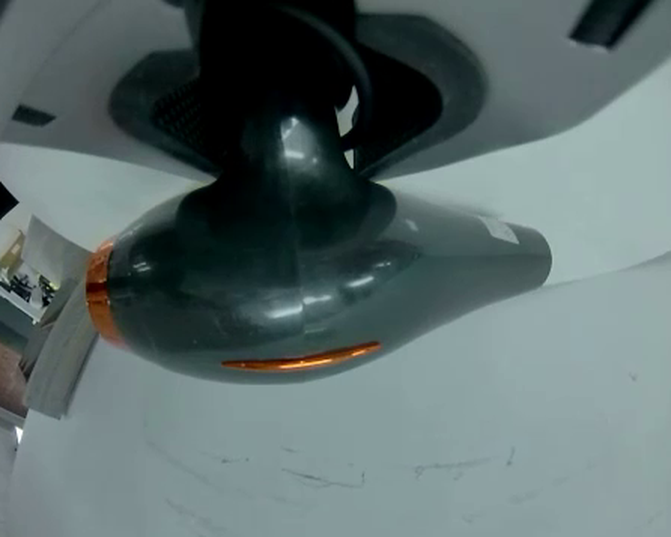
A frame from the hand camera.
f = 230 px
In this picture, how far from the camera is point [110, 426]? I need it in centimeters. Approx. 25.1 cm.
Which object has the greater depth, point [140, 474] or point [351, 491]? Point [140, 474].
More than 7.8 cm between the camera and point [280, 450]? Yes.
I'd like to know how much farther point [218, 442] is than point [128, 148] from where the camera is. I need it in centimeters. Approx. 15.2 cm.
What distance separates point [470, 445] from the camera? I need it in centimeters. Approx. 15.0 cm.
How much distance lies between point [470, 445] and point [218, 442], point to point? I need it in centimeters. Approx. 27.3 cm.
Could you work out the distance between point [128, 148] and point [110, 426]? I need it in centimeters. Approx. 54.5 cm.
